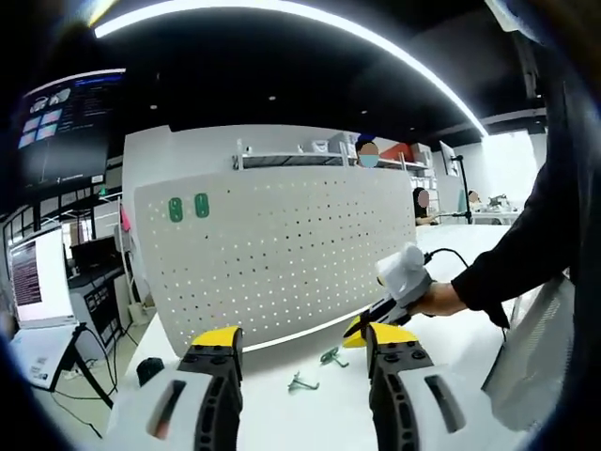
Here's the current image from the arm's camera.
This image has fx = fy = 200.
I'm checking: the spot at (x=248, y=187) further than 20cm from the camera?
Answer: Yes
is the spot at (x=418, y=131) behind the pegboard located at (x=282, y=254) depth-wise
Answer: Yes
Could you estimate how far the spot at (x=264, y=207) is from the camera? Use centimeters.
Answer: 37.4cm
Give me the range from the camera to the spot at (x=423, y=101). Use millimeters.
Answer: 2515mm
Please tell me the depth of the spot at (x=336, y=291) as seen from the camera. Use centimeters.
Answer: 44.8cm
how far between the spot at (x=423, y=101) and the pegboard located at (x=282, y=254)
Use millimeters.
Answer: 3941mm
